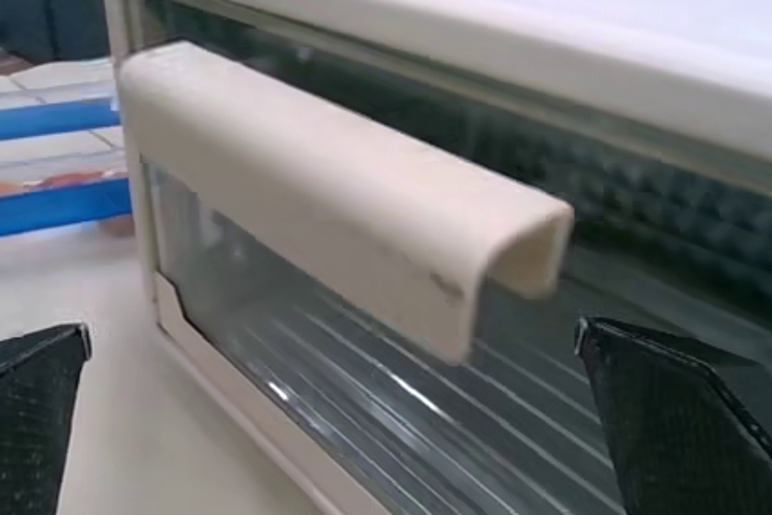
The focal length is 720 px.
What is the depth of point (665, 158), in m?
0.131
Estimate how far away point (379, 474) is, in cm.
23.1
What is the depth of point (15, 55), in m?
1.047
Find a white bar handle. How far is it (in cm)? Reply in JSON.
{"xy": [341, 191], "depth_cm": 13.1}
